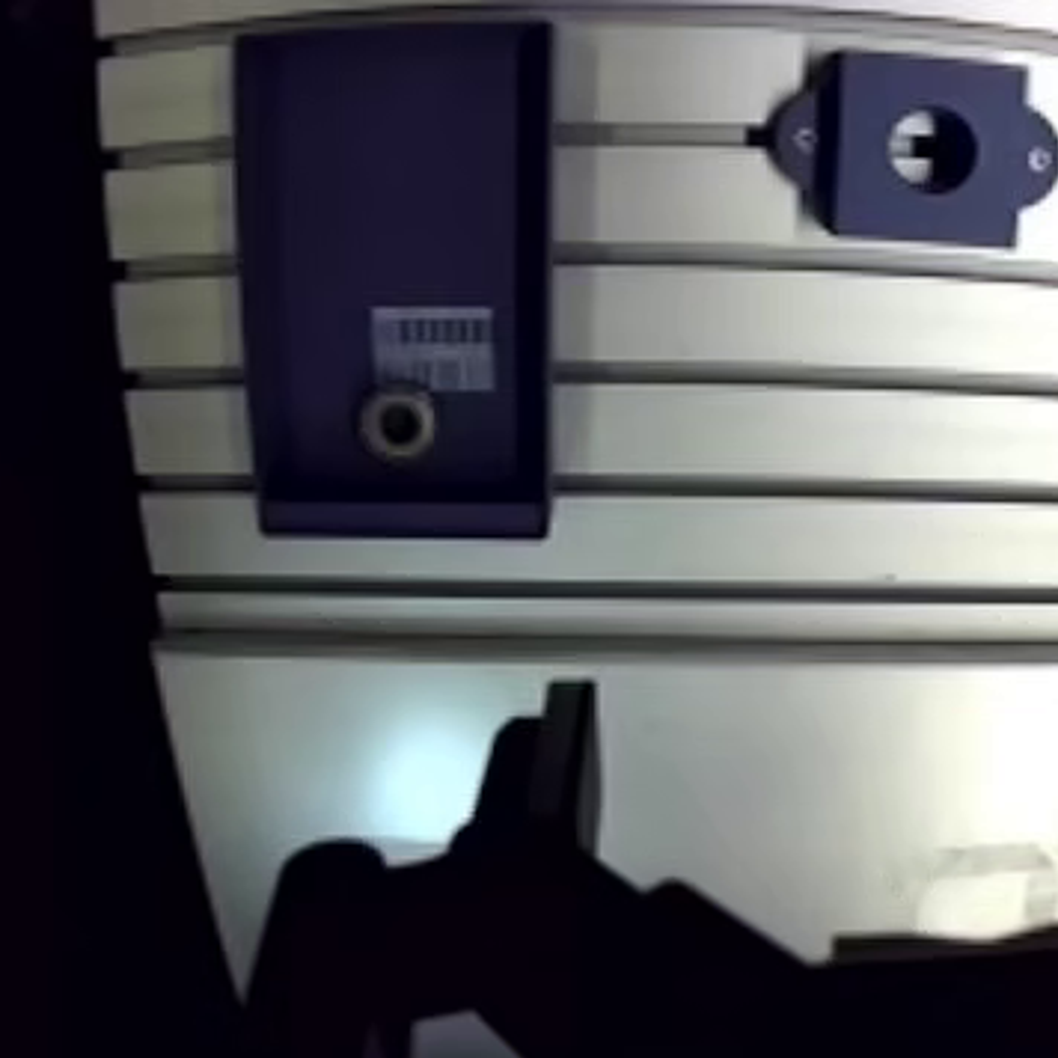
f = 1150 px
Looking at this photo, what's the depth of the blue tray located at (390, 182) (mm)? 429 millimetres from the camera.
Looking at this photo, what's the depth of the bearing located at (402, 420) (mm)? 468 millimetres from the camera.
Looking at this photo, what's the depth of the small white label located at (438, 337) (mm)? 456 millimetres from the camera.
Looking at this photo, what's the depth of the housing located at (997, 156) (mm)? 413 millimetres from the camera.
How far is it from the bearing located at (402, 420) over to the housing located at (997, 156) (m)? They're about 0.265 metres apart.
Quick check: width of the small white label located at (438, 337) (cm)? 3.5 centimetres wide.
